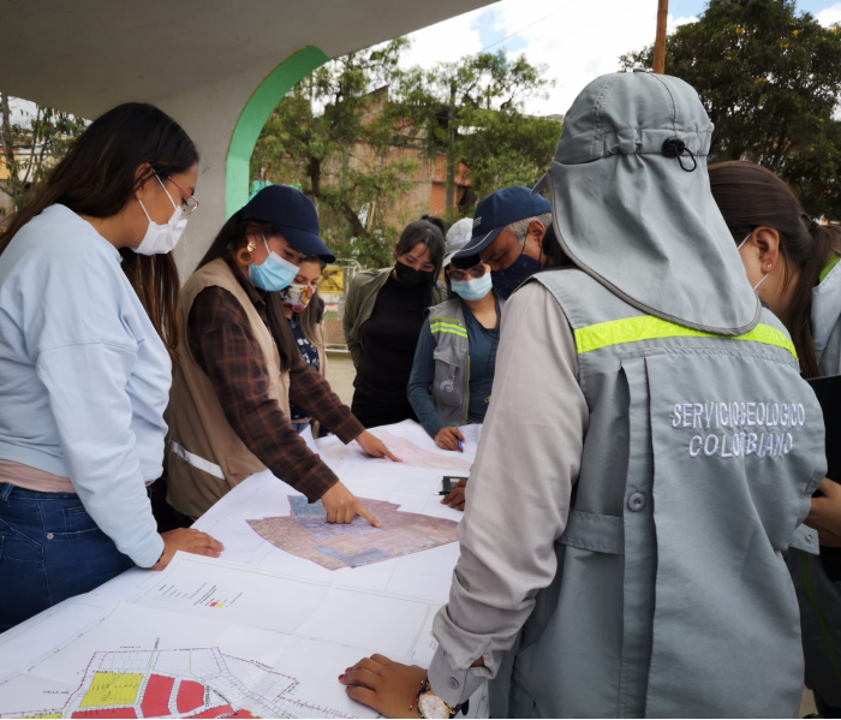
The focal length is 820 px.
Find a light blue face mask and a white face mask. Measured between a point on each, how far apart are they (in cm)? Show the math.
Light blue face mask: at (273, 272), depth ~ 210.9 cm
White face mask: at (162, 232), depth ~ 163.5 cm
Difference in the image plane ~ 13.8 cm
Depth difference = 210.9 - 163.5 = 47.4 cm
Straight-line distance = sqrt(difference in the image plane**2 + depth difference**2) = sqrt(13.8**2 + 47.4**2) = 49.4 cm
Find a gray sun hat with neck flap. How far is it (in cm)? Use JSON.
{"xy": [649, 204], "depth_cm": 118.1}
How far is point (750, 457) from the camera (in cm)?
116.5
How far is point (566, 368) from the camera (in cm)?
113.6
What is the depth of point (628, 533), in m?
1.126
